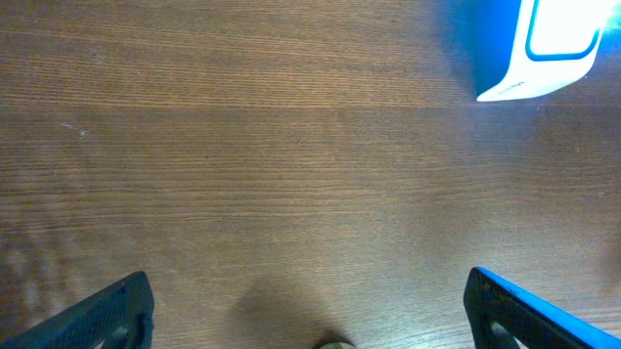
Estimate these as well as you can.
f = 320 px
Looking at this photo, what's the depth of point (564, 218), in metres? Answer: I'd say 0.36 m.
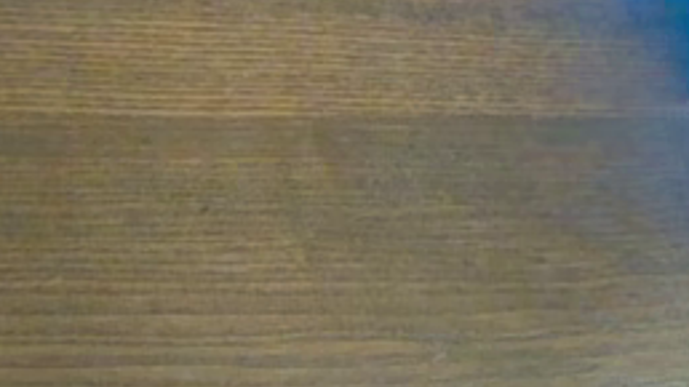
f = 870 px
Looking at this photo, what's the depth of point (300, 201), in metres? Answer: I'd say 0.32 m.
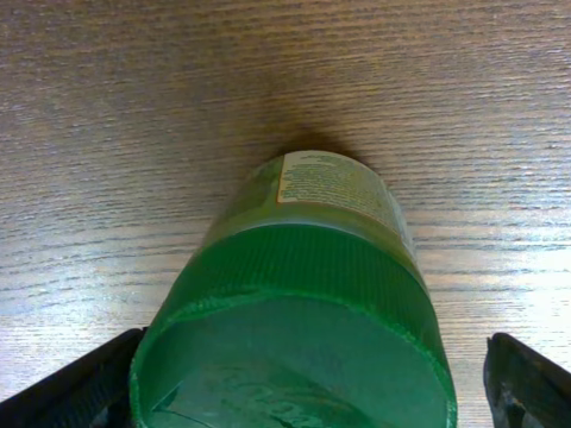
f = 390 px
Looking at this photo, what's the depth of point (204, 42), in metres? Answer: I'd say 0.13 m.
